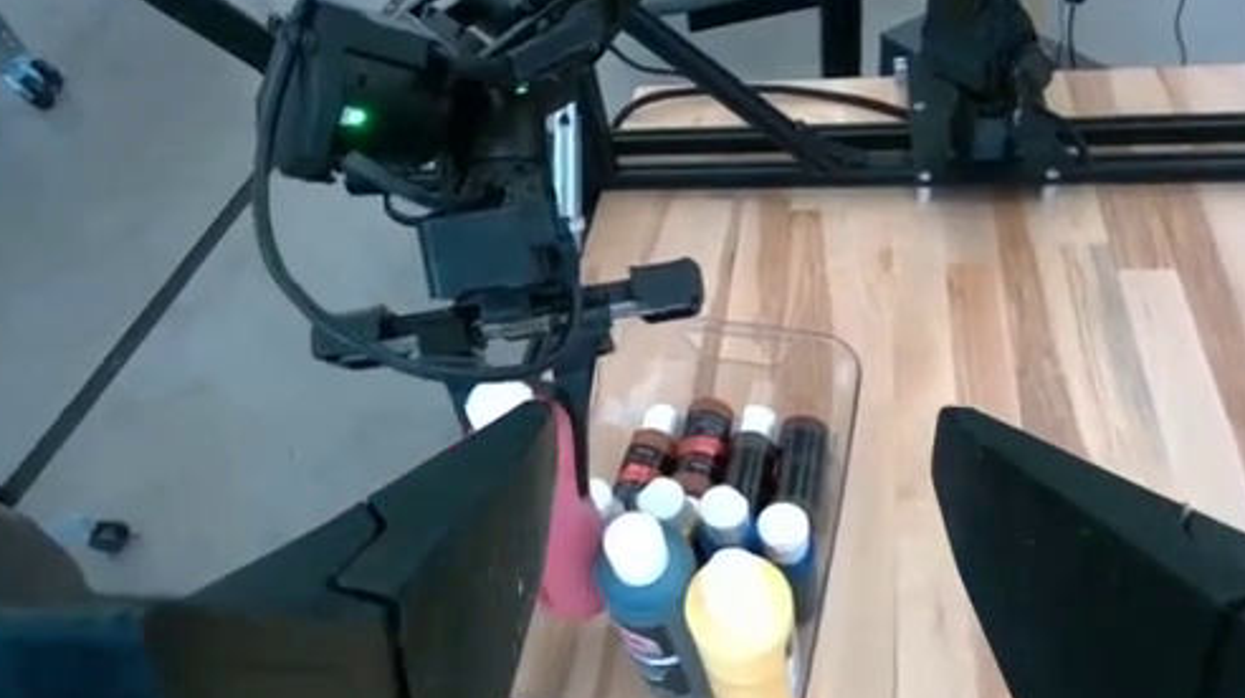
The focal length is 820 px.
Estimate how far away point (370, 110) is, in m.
0.354
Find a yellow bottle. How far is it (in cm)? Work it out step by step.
Position in the image: (740, 600)
Opposite edges: (697, 649), (793, 640)
Size in pixels = √((793 − 697)² + (649 − 640)²) = 96 px
True size ≈ 4.3 cm
Depth = focal length × true size / size in pixels = 820 × 4.3 / 96 = 36.7 cm
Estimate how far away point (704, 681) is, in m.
0.459
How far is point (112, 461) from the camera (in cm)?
175.7
